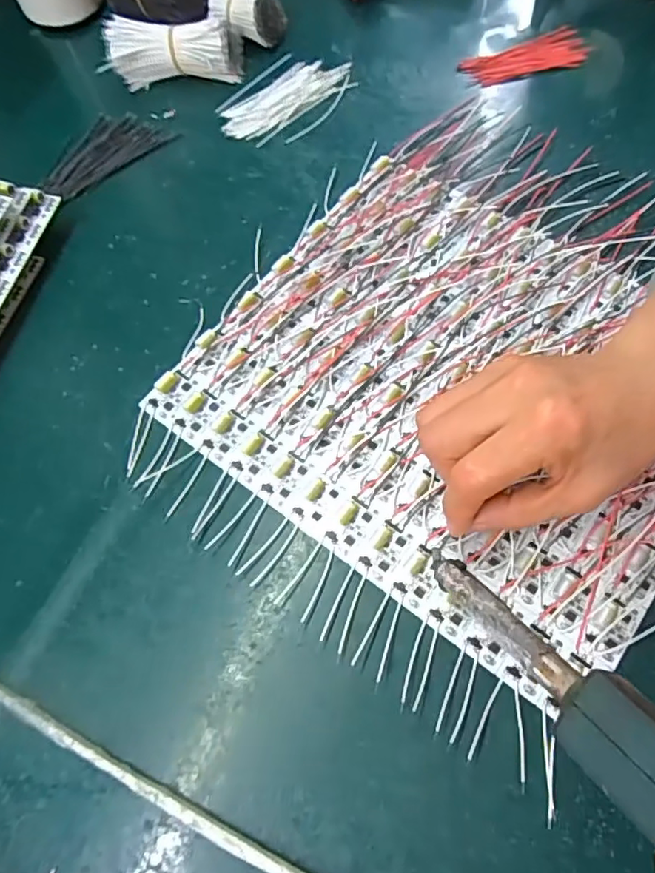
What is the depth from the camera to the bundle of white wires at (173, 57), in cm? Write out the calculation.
Opposite edges: (105, 51), (243, 51)
Physical span across the view ≈ 10.3 cm
Span in the image = 243 − 105 = 138 px
Focal length ≈ 560 px
Distance from the camera = focal length × physical span / span in the image = 560 × 10.3 / 138 = 41.8 cm
